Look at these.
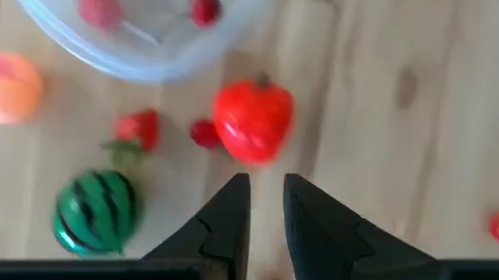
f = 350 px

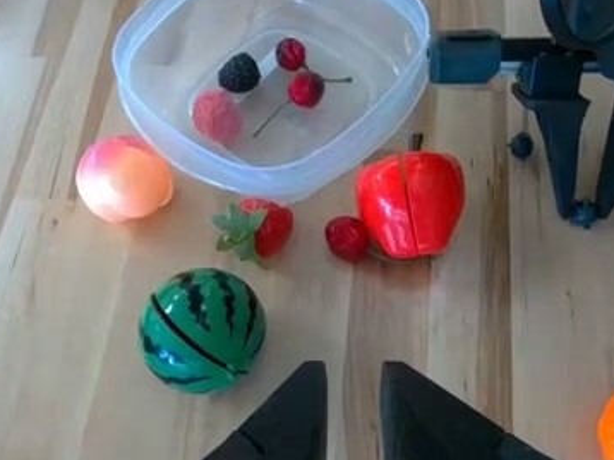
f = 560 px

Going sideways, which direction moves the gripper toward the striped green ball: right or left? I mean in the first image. Left.
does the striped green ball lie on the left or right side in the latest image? Left.
